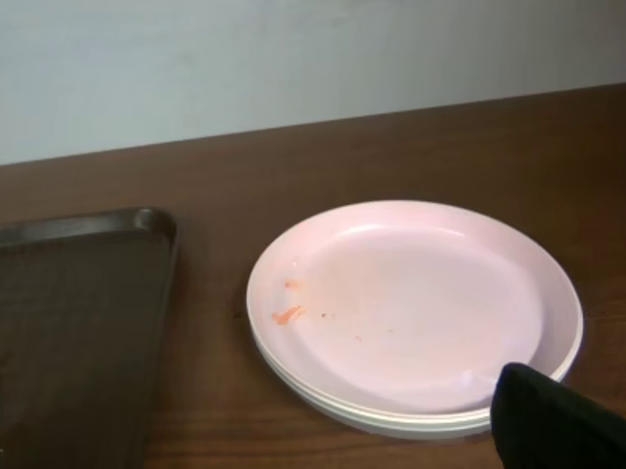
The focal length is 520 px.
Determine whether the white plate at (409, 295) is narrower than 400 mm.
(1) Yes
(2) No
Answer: 1
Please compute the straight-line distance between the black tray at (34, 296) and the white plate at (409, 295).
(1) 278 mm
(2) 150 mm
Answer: 1
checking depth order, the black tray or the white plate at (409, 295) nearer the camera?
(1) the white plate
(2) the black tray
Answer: 1
